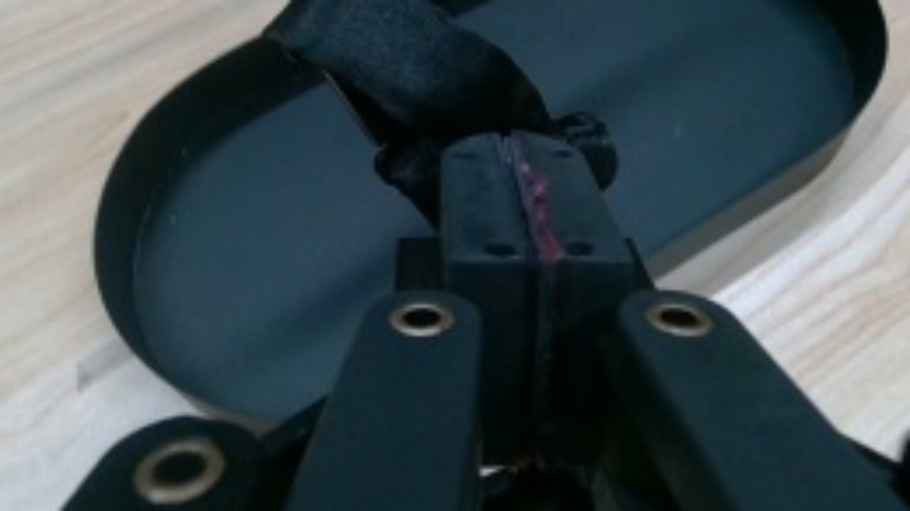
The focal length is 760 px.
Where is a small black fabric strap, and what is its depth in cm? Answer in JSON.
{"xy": [432, 89], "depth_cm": 12.6}
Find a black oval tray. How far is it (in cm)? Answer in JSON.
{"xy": [684, 15], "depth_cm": 31.9}
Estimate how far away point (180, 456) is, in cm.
6.0
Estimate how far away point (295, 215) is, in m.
0.28
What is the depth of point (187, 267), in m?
0.27
